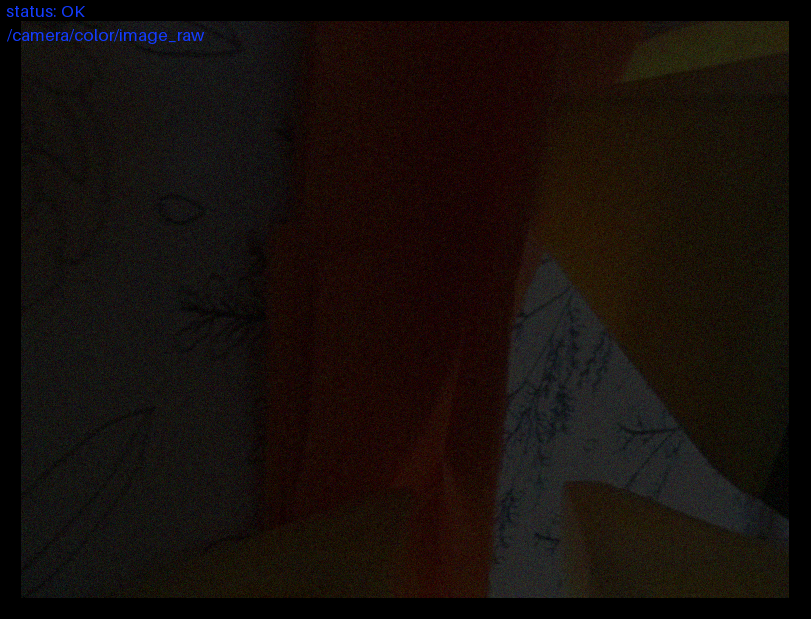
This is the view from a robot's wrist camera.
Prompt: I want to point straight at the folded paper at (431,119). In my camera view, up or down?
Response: up

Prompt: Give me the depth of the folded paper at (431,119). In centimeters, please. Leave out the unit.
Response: 9

